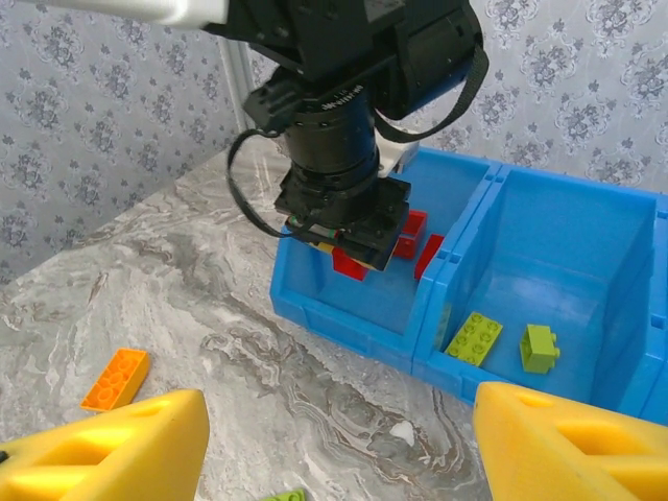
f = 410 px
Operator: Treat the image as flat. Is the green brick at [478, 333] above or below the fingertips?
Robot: above
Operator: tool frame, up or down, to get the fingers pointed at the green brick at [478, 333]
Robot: down
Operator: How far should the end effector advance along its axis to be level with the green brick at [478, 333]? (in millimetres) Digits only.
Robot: 244
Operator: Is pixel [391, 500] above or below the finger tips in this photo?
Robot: below
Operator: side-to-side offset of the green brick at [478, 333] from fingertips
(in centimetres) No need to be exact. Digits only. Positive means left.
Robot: -14
